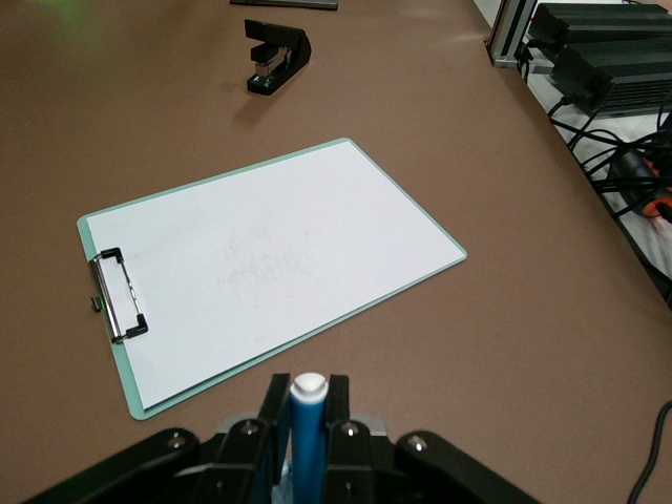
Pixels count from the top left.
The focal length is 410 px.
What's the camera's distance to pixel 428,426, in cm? 28.2
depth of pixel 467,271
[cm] 37.7
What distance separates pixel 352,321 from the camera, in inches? 13.1
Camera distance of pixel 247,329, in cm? 32.0
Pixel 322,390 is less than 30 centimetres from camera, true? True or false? True.
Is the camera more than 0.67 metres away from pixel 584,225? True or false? False.
